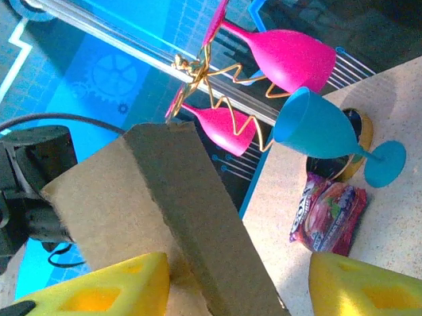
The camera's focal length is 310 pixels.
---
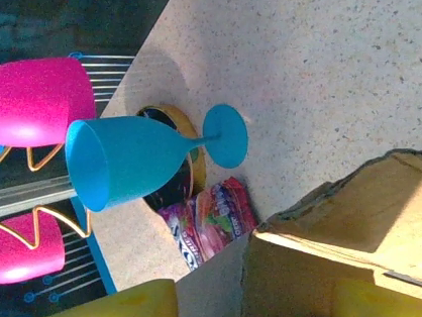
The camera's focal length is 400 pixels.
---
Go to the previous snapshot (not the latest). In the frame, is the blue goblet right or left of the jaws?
right
